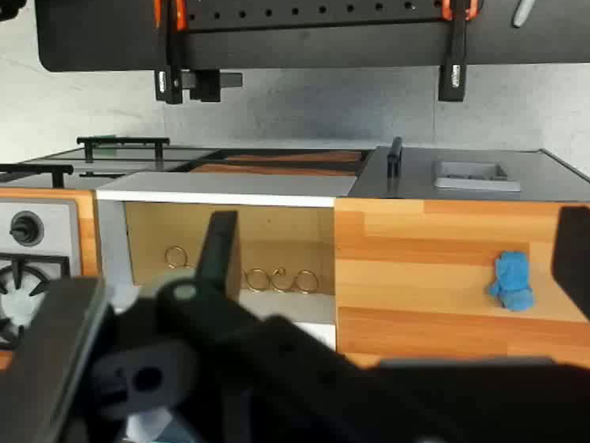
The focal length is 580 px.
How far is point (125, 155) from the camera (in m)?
1.269
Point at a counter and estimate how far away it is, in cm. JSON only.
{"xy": [407, 279], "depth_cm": 70.8}
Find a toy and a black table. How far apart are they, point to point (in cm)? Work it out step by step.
Toy: pixel (513, 281), depth ≈ 64.7 cm
Black table: pixel (337, 43), depth ≈ 70.7 cm
Gap across the image ≈ 33.7 cm
Depth gap = 70.7 − 64.7 = 6.0 cm
Straight-line distance = √(gap across the image² + depth gap²) = √(33.7² + 6.0²) = 34.2 cm
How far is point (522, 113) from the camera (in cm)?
121.2
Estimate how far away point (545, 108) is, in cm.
120.1
